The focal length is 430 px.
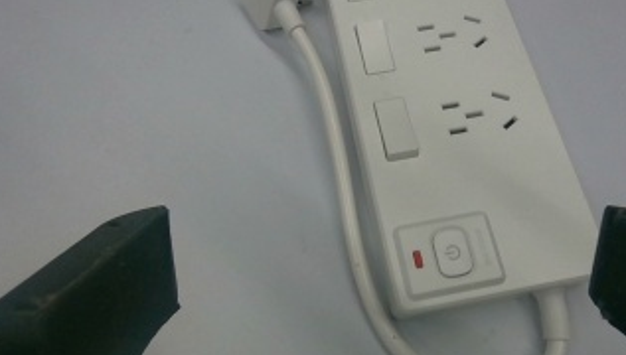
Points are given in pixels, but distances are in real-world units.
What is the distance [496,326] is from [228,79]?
0.178 m

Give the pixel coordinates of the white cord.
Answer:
[342,184]

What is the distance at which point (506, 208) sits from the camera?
0.547 feet

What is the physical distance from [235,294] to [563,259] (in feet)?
0.445

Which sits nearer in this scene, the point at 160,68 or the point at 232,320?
the point at 232,320

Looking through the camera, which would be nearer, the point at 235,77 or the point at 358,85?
the point at 358,85

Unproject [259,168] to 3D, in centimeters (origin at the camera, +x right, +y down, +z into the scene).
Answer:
(-2.6, -0.4, 21.2)

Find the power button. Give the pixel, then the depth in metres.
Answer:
(453, 249), 0.161 metres

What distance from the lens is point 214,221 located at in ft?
0.669

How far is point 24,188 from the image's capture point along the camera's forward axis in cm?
22.1

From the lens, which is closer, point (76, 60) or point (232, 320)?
point (232, 320)

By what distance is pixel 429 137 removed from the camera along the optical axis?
18.2 cm

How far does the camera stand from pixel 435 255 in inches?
6.35

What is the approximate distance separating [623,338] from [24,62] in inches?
12.92

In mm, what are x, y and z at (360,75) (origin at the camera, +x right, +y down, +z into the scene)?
(22, -47, 198)

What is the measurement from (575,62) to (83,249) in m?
0.238

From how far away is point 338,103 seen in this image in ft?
0.721

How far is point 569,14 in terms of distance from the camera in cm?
22.9

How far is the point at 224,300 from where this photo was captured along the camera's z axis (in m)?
0.190
